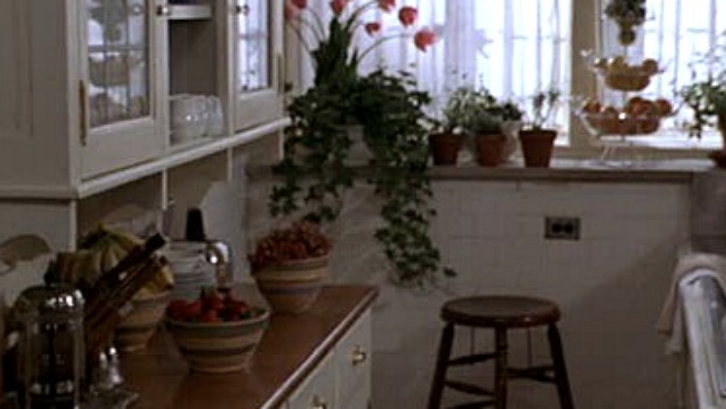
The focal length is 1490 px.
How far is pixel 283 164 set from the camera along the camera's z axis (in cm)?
467

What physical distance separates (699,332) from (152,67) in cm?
122

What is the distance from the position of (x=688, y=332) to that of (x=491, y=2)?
2.08 meters

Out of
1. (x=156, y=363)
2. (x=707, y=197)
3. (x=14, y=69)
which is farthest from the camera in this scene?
(x=707, y=197)

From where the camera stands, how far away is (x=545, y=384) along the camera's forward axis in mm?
4740

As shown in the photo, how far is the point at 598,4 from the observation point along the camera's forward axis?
4917mm

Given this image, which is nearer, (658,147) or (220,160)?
(220,160)

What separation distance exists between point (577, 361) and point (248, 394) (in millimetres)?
2181

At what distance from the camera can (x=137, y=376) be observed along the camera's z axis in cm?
288

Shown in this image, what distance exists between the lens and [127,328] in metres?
3.07

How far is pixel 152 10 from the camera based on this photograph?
113 inches

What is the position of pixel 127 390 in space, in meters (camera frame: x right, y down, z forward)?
(-0.43, 0.34, 2.73)

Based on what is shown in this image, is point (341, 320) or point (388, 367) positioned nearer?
point (341, 320)

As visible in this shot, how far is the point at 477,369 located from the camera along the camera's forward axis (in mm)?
4756

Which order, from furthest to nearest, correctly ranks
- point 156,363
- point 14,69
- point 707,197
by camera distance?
1. point 707,197
2. point 156,363
3. point 14,69

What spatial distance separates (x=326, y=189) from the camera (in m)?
4.64

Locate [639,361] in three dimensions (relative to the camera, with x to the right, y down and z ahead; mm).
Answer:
(874, 496, 4670)

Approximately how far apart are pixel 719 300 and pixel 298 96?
1697 millimetres

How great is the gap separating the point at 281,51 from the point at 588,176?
111 cm

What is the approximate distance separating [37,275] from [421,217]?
6.27 feet

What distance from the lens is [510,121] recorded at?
4735 millimetres

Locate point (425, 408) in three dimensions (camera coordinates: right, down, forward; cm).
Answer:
(20, 66, 480)
